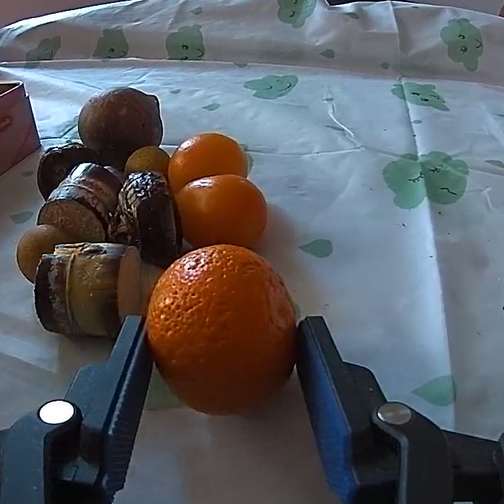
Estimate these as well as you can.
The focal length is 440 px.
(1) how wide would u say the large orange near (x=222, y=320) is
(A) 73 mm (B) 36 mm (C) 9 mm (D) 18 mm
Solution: B
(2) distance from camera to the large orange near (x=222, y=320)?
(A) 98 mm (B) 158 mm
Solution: A
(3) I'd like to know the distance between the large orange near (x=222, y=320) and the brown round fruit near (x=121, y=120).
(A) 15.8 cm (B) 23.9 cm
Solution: A
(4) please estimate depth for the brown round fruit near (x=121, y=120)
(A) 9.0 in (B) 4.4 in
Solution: A
